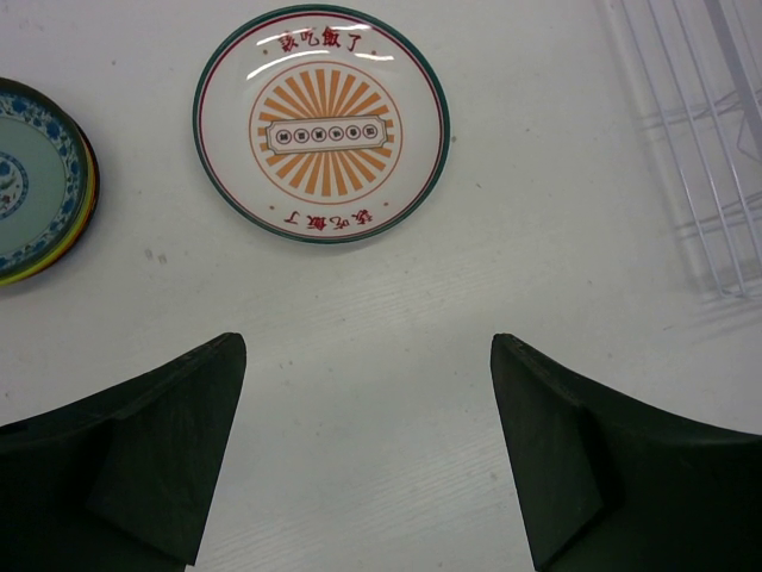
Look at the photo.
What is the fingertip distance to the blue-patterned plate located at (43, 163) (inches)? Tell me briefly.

About 12.6 inches from the blue-patterned plate located at (43, 163).

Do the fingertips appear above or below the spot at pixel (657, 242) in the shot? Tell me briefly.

The fingertips appear below the spot at pixel (657, 242) in the shot.

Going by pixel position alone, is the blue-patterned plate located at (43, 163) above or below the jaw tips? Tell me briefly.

In the image, the blue-patterned plate located at (43, 163) is above the jaw tips.

